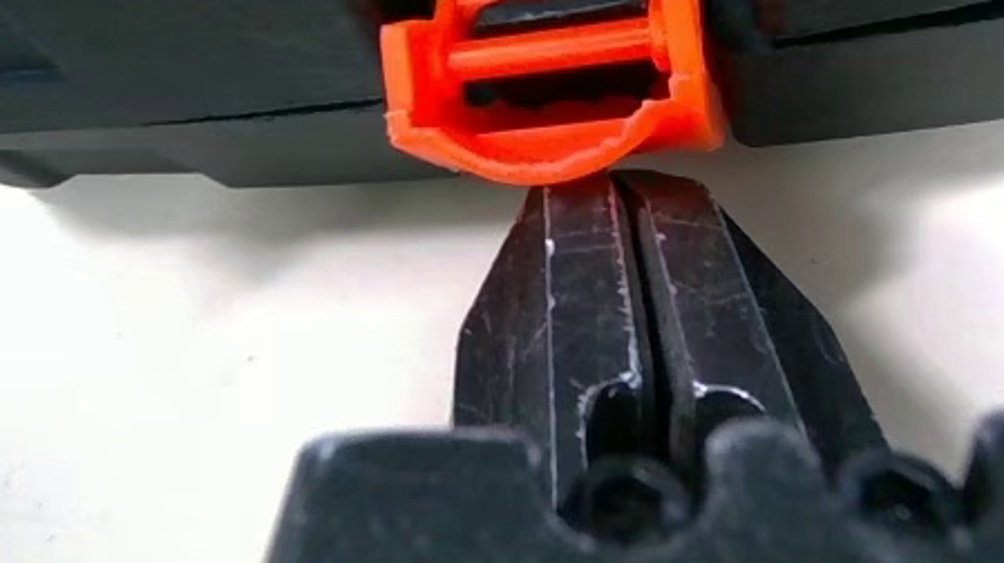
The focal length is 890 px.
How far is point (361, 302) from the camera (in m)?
0.124
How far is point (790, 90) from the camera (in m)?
0.094
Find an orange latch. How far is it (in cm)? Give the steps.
Location: (553, 72)
Endpoints: (387, 94), (703, 46)
Apparent size = sqrt((703 - 387)^2 + (94 - 46)^2) = 320 px
Physical size: about 2.7 cm
Depth = focal length * physical size / apparent size = 890 * 2.7 / 320 = 7.5 cm
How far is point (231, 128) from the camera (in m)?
0.106
